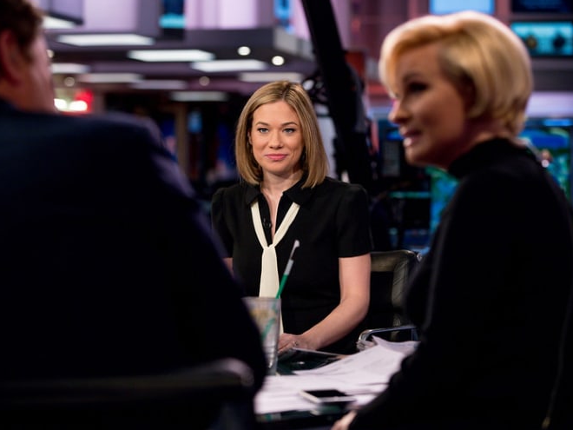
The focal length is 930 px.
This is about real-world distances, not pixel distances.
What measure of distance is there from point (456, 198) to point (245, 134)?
171cm

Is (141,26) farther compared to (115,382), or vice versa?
(141,26)

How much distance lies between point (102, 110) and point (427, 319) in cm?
1716

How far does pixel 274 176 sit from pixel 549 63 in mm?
10949

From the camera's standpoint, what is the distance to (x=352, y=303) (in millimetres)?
2729

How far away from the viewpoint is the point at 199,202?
124 centimetres

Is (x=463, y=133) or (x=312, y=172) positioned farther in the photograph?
(x=312, y=172)

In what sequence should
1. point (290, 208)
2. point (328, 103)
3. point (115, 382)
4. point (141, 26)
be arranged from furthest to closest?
point (141, 26), point (328, 103), point (290, 208), point (115, 382)

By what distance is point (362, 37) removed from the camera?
46.9 feet

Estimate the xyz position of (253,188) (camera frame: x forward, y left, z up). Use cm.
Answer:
(297, 10, 8)

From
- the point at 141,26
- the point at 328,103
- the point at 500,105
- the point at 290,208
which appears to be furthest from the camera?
the point at 141,26

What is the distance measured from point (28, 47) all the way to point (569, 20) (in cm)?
1273

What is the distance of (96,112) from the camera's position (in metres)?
16.9

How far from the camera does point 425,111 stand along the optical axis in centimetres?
144

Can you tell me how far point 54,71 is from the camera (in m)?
15.1

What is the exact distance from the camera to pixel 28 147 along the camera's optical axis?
1168mm

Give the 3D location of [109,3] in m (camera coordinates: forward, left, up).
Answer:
(9.85, 1.87, 2.23)

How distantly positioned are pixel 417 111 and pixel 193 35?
1031cm

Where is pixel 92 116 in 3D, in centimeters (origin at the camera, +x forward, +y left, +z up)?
(123, 26, 13)

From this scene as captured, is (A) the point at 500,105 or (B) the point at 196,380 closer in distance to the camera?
(B) the point at 196,380

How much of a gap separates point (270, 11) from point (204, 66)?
2838mm

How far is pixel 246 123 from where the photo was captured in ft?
9.83

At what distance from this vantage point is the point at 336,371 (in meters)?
1.92
